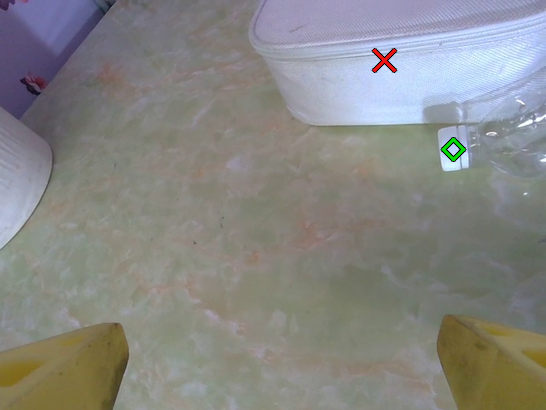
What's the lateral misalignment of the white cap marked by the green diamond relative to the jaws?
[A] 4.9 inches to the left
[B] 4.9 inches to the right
[B]
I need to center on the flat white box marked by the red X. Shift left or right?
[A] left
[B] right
[B]
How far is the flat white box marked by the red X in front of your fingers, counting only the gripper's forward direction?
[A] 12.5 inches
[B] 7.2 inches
[B]
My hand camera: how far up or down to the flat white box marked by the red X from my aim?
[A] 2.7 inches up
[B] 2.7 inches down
[A]
